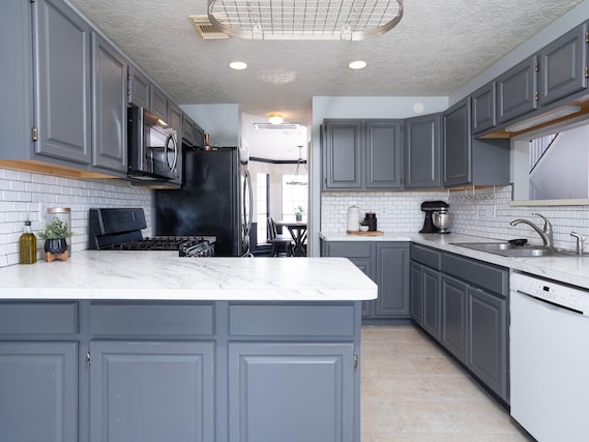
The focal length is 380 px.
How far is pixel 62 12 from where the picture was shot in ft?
5.42

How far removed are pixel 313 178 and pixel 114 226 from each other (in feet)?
7.53

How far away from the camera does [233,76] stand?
11.5 ft

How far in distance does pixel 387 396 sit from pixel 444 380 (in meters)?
0.50

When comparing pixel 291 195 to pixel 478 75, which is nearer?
pixel 478 75

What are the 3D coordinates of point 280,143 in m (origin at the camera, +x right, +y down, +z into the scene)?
(-0.30, -1.62, 7.86)

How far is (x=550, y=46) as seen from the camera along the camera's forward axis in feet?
6.95

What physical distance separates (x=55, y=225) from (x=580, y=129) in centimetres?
318

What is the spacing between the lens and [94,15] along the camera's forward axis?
2.36 meters

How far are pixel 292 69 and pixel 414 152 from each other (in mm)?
1495

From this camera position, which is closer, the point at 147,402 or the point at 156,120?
the point at 147,402

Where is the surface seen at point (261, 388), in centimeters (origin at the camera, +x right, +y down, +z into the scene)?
(-12, 62, 139)

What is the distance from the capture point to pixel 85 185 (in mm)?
2564

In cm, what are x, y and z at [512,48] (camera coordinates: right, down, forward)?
(170, -134, 293)

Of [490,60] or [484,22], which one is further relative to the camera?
[490,60]

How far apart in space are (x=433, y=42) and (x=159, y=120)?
207 centimetres

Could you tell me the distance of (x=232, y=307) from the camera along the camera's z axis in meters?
1.39

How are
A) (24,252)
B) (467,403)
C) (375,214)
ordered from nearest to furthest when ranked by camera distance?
(24,252), (467,403), (375,214)

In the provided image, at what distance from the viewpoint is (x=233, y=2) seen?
1600mm

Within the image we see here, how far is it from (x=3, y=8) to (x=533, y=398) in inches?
114

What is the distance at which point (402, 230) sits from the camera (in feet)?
14.0

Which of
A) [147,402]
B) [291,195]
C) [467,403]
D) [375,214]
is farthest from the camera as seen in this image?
[291,195]

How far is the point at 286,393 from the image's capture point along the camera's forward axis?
1.38 meters
